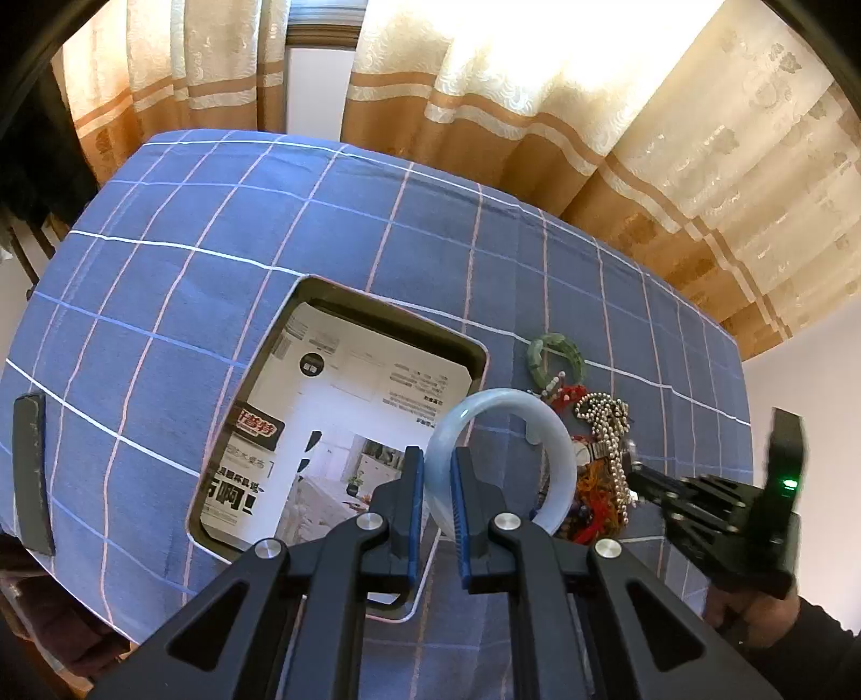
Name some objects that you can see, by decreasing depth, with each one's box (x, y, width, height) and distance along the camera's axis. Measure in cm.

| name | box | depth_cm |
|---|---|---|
| silver bead necklace | [575, 392, 56, 134] | 30.0 |
| red tassel | [573, 493, 36, 51] | 24.5 |

